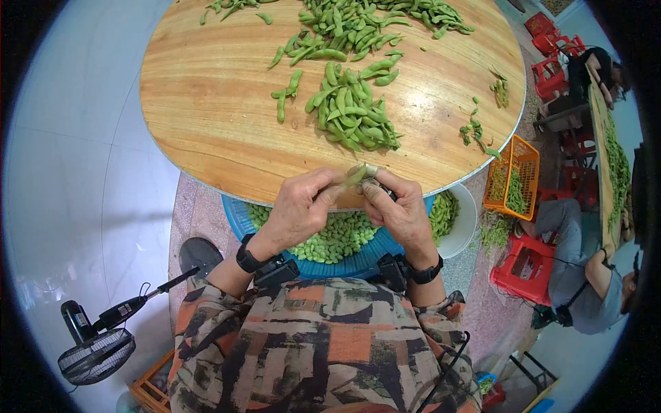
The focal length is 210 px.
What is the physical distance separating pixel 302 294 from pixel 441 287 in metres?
0.244

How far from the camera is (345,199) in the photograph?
0.332 metres

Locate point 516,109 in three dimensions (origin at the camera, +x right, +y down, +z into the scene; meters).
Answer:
(0.433, -0.202, 0.303)

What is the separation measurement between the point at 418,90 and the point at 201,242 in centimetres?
137.8

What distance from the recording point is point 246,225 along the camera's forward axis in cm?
39.9

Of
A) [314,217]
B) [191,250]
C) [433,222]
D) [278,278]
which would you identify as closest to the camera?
[314,217]

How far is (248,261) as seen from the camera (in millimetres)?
272

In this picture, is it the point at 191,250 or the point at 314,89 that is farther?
the point at 191,250

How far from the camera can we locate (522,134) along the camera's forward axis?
3.303ft

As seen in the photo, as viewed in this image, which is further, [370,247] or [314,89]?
[370,247]

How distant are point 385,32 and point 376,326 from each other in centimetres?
50.6

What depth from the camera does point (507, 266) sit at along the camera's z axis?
0.913 metres

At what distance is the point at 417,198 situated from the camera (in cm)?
24.3

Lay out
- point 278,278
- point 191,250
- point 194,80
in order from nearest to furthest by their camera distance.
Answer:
point 278,278 < point 194,80 < point 191,250

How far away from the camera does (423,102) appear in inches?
12.47

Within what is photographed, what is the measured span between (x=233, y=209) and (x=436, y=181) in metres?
0.382

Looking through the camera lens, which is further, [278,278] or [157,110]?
[157,110]

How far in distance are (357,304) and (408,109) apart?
32.3 cm

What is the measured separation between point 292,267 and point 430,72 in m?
0.424

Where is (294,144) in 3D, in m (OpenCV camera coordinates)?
(-0.054, -0.085, 0.331)

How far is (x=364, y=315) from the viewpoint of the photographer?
258 mm

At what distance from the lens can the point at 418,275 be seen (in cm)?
28.3

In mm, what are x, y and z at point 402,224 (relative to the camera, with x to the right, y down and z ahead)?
(90, 31, 239)
